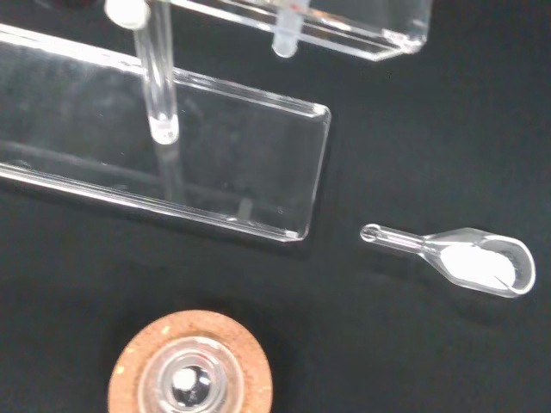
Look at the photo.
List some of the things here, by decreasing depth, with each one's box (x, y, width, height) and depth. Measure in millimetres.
- clear plastic tray: [0, 25, 331, 217]; 327 mm
- brown cork ring: [108, 311, 165, 102]; 261 mm
- translucent plastic tube: [272, 0, 38, 58]; 165 mm
- clear plastic tray: [170, 0, 262, 61]; 164 mm

